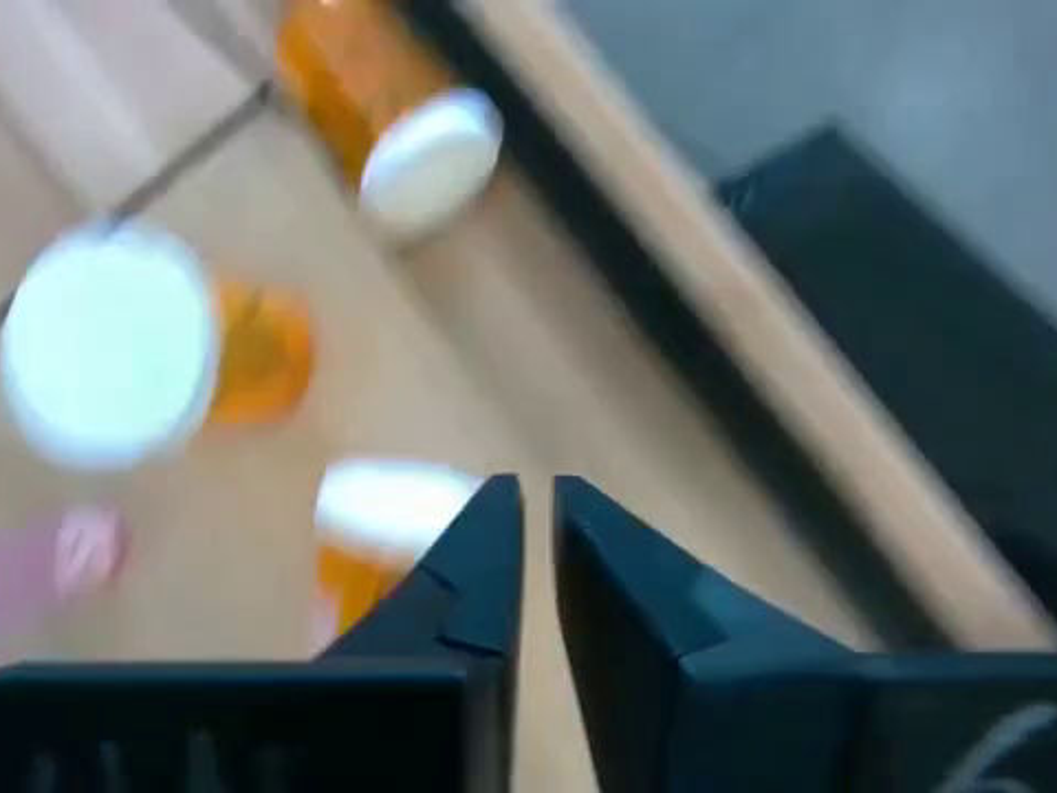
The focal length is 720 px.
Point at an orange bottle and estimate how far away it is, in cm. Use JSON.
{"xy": [344, 40], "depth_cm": 23.9}
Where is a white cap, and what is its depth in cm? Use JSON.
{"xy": [111, 338], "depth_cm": 14.4}
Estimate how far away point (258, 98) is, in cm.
25.7
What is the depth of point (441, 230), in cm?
24.4
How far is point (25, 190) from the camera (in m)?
0.27
